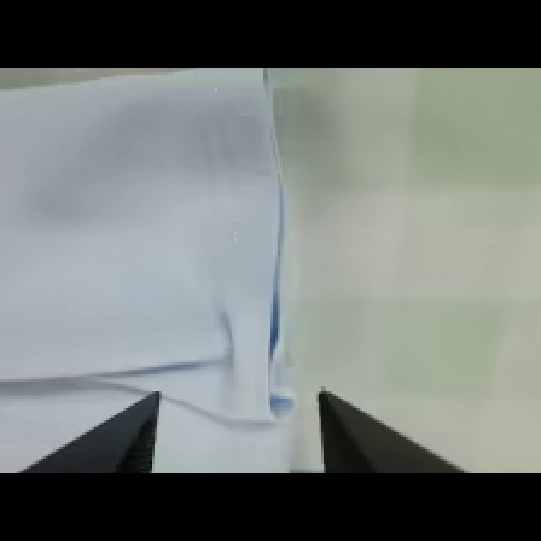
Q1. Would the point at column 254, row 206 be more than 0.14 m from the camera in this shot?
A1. yes

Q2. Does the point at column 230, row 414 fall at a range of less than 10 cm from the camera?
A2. no

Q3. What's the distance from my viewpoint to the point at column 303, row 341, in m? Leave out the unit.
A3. 0.208

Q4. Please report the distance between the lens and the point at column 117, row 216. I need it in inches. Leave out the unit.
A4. 7.9

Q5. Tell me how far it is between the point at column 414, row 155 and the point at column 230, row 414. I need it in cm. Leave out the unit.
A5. 12.1

